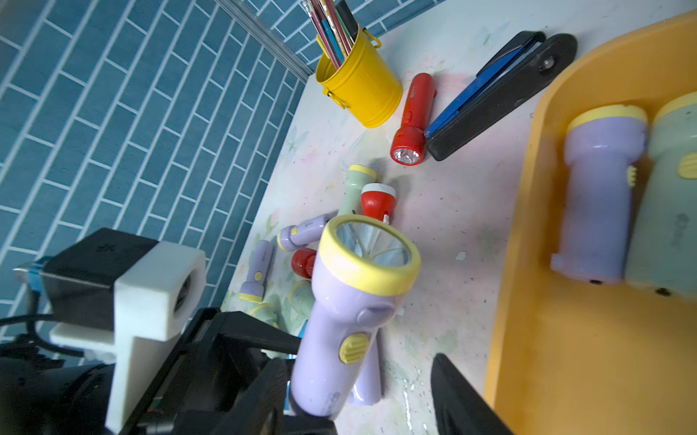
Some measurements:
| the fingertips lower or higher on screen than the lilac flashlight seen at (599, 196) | lower |
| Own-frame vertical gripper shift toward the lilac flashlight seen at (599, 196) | up |
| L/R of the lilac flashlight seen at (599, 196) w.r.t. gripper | right |
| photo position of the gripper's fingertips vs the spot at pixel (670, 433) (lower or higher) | higher |
